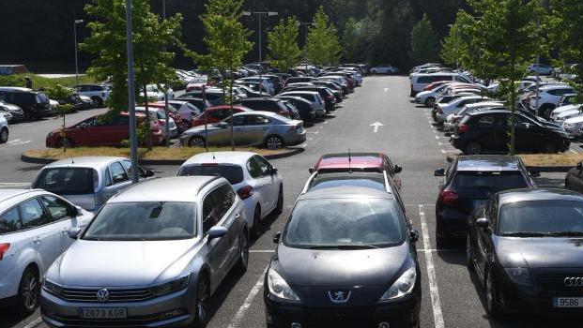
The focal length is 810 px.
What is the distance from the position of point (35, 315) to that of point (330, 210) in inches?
163

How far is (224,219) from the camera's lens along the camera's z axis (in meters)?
11.8

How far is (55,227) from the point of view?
1179 cm

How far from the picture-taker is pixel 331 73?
68.1m

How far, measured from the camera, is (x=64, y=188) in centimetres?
1526

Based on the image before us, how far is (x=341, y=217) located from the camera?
406 inches

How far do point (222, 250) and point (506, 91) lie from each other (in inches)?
655

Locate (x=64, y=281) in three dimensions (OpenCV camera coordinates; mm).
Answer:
(-2539, 1322, 9378)

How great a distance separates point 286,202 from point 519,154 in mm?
10472

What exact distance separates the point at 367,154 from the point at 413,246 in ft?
20.0

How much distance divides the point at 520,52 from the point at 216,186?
15.5 meters

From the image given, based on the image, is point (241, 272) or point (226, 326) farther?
point (241, 272)

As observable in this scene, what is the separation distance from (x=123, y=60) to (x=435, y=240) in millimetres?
15931

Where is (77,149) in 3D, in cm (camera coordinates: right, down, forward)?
(-752, -52, 2936)

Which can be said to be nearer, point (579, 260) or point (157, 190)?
point (579, 260)

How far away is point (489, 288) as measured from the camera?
10.1 metres

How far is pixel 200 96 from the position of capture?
139 ft

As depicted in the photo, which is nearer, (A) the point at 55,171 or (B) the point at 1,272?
(B) the point at 1,272

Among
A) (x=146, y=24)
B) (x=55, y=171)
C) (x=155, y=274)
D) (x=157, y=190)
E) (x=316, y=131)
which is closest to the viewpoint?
(x=155, y=274)

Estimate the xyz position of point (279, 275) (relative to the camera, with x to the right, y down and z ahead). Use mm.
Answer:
(-130, 1251, 9178)

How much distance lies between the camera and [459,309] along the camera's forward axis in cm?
1051

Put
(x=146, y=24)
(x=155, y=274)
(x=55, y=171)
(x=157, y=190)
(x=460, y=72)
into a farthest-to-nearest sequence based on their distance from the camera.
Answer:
(x=460, y=72) → (x=146, y=24) → (x=55, y=171) → (x=157, y=190) → (x=155, y=274)

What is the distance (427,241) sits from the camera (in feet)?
48.4
